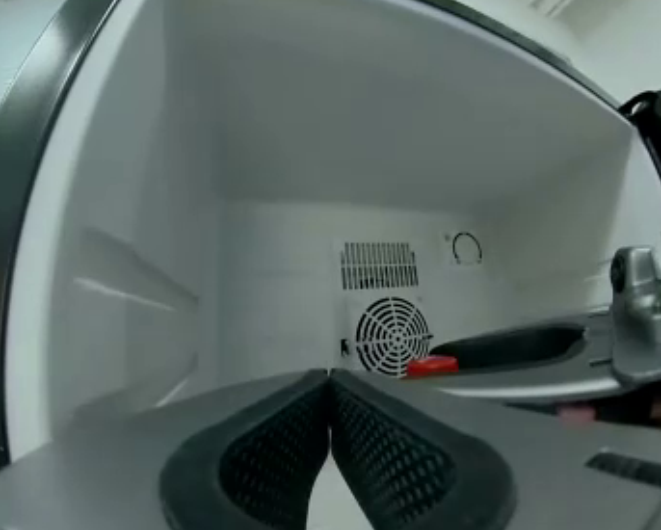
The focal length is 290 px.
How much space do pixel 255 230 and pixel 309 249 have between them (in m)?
0.056

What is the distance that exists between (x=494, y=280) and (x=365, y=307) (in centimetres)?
18.3

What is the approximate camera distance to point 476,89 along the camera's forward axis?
0.141m

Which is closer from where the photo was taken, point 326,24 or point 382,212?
point 326,24

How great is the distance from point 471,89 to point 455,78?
1.5 cm

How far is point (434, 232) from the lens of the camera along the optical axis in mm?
330

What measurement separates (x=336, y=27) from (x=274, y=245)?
20.1 centimetres

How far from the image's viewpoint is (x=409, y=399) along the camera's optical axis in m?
0.089

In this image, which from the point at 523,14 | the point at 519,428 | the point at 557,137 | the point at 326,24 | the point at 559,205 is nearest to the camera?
the point at 519,428

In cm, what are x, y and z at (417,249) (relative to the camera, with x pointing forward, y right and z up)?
(32.2, 9.8, 1.6)

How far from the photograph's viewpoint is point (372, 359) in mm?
289

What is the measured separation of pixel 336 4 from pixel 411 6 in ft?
0.109

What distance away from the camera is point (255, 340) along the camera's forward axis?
263 mm

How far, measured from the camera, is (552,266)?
27.9 cm

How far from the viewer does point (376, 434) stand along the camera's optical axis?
0.087 meters

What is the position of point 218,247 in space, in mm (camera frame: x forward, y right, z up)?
(260, -104, 15)

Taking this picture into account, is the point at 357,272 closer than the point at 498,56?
No

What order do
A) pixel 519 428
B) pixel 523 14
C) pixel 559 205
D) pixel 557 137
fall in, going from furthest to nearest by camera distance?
1. pixel 523 14
2. pixel 559 205
3. pixel 557 137
4. pixel 519 428

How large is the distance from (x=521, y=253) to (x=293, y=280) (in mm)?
268

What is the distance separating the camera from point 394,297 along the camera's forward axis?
1.004 feet

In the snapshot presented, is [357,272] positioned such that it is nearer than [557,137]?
No

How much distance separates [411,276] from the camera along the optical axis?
0.317 m

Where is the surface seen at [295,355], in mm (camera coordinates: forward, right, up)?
(271, -32, -86)
